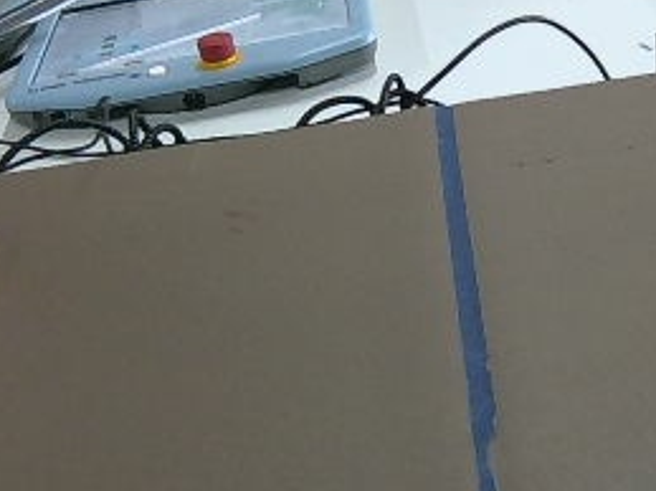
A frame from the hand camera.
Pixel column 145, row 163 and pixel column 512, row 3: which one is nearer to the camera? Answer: Pixel column 145, row 163
